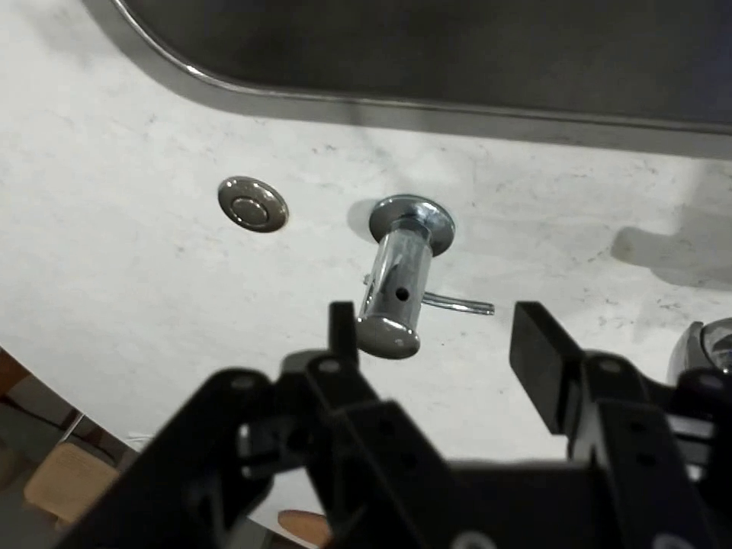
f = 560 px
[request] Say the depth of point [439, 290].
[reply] Around 14.6 inches.
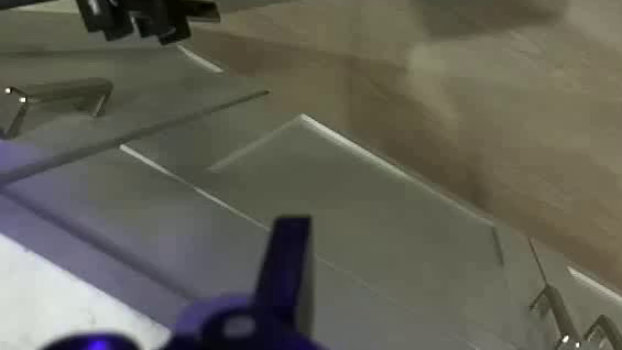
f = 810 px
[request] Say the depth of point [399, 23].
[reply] Around 51.1 inches.
